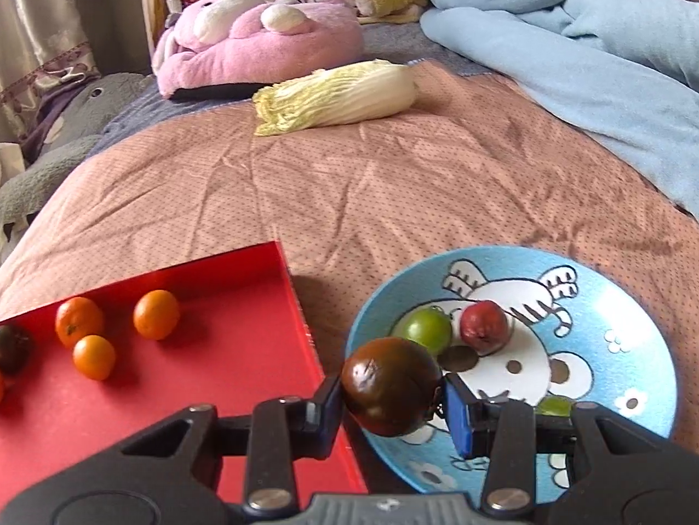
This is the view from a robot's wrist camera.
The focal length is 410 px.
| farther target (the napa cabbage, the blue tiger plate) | The napa cabbage. |
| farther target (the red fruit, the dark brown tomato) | The red fruit. |
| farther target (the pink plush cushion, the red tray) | The pink plush cushion. |
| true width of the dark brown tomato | 34 mm. |
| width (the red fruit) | 33 mm. |
